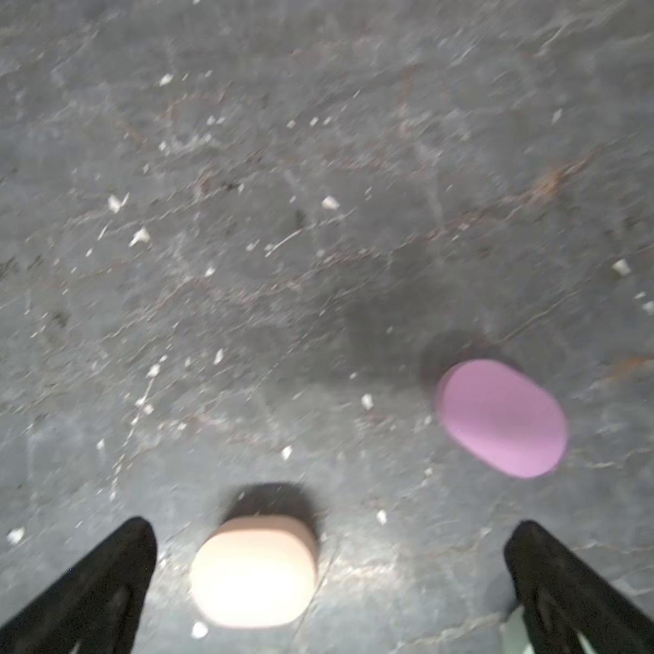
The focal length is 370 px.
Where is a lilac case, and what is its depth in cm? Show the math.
Position in the image: (502, 417)
Edges: (445, 374), (560, 460)
Span in pixels = √((560 - 445)² + (460 - 374)²) = 144 px
Real span ≈ 6.3 cm
Distance = focal length × real span / span in pixels = 370 × 6.3 / 144 = 16.2 cm
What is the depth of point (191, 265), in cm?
21.0
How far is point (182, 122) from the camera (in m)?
0.217
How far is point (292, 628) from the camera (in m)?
0.192
